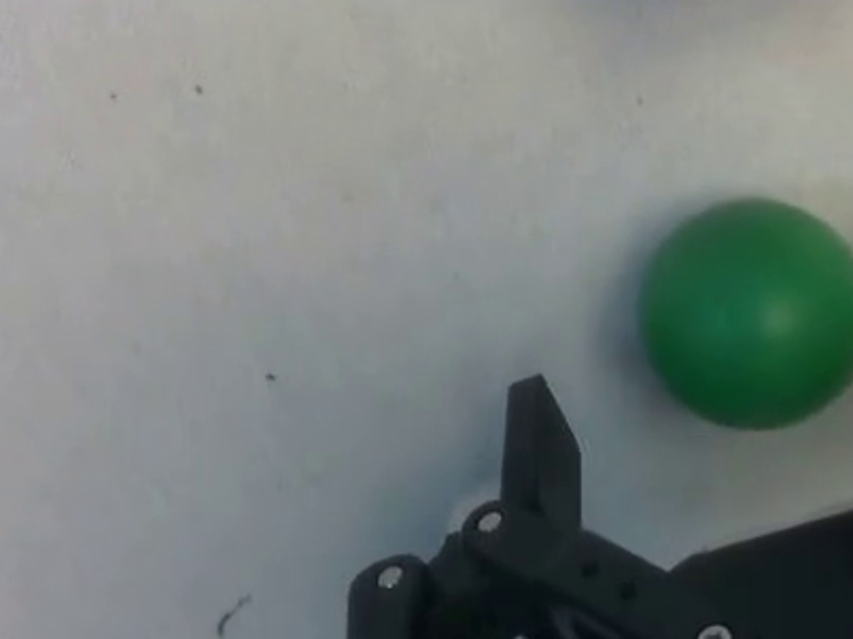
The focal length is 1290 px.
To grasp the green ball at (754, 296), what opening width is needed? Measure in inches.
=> 1.7 inches
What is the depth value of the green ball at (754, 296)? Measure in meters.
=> 0.231 meters
